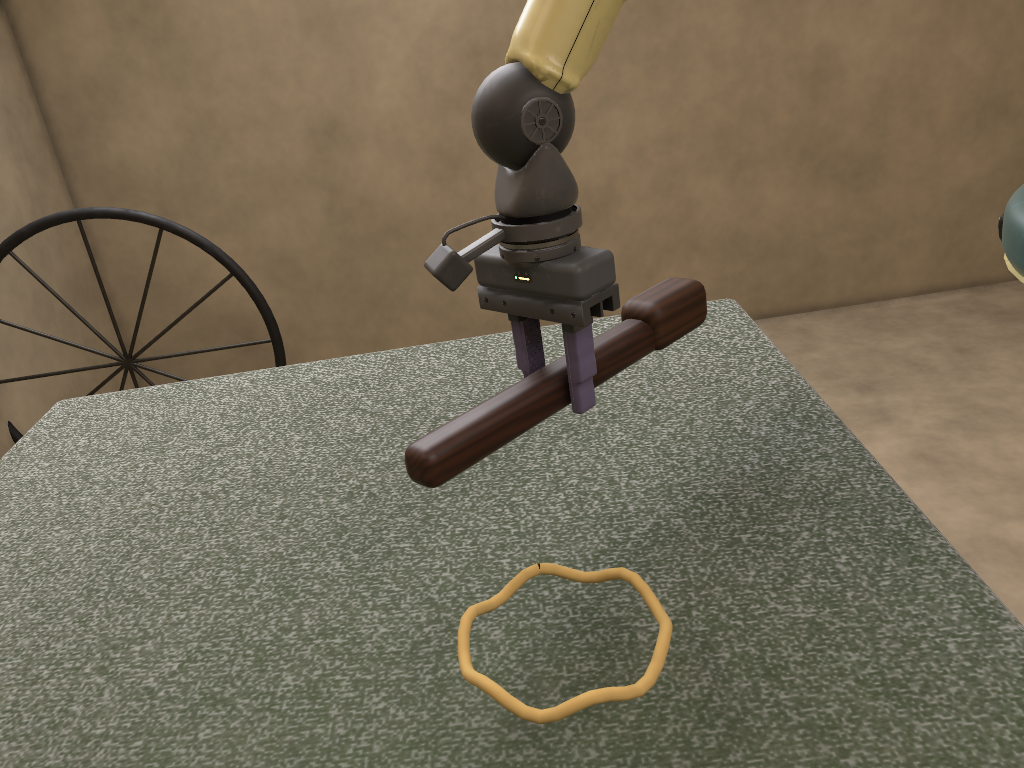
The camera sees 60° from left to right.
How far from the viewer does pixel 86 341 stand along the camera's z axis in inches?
108.13

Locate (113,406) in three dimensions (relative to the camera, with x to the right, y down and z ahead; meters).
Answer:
(-0.552, 0.031, 1.221)

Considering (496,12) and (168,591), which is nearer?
(168,591)

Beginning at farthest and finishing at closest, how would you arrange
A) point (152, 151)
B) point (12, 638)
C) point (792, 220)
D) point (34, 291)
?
point (792, 220) > point (152, 151) > point (34, 291) > point (12, 638)

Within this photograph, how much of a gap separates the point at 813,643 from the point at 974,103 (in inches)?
107.88

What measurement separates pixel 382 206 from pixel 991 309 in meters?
2.002

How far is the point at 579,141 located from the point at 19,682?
7.855 feet

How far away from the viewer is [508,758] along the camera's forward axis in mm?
564

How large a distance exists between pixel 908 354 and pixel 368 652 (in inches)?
93.71

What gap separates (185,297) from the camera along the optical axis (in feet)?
9.624

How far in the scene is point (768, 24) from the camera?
2677 millimetres

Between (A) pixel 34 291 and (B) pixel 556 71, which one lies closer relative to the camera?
(B) pixel 556 71

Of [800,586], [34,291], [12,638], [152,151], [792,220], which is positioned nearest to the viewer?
[800,586]

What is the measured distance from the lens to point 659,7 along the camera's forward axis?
2643mm

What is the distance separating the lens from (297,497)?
35.96 inches

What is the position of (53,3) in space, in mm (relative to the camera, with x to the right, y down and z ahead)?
(-1332, -1105, 2560)

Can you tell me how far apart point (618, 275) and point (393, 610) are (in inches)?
93.17

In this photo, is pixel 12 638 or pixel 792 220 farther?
pixel 792 220

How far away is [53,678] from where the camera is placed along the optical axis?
2.307ft

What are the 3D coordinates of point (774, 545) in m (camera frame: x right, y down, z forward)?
(0.216, 0.133, 0.725)

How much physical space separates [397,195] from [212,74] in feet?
2.137

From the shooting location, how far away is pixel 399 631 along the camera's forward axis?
69.4cm

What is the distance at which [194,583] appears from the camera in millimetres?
797
